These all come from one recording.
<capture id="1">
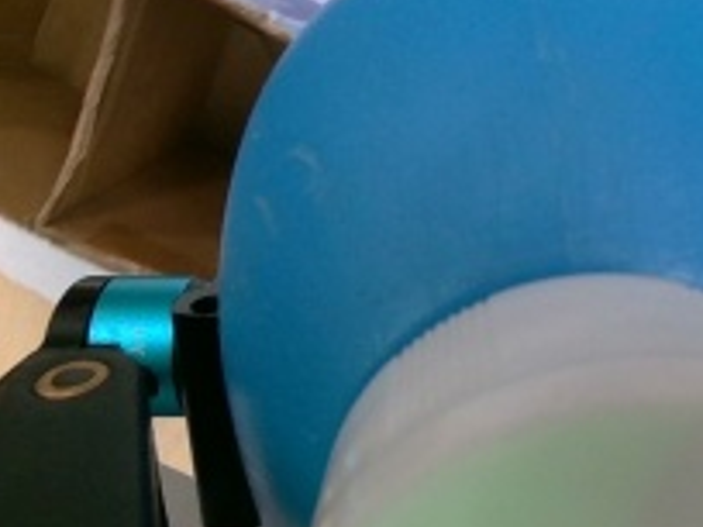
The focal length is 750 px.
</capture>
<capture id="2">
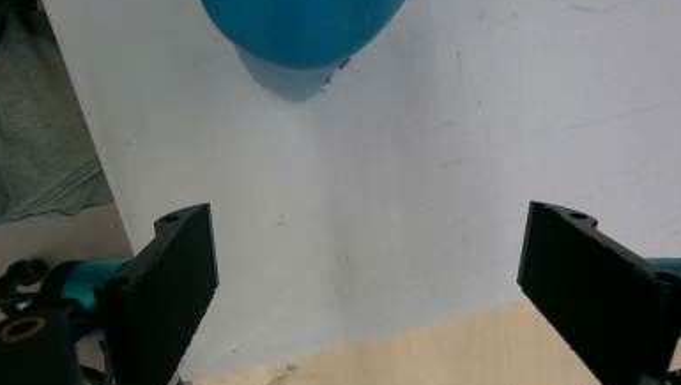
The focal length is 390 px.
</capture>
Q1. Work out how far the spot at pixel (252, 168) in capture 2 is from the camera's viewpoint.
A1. Roughly 25.2 cm.

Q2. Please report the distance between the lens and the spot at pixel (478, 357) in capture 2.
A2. Depth: 30.5 cm.

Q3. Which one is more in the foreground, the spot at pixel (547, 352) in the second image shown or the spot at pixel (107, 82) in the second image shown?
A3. The spot at pixel (107, 82) in the second image shown is closest.

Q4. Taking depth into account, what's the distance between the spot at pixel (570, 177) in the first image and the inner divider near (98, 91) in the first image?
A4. Around 20.0 cm.

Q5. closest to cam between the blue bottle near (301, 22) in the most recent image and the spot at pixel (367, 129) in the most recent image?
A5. The blue bottle near (301, 22) in the most recent image, it seems.

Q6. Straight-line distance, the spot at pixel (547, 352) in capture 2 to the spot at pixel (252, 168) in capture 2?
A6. Roughly 27.4 cm.

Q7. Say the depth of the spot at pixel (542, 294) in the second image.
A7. Roughly 9.5 cm.

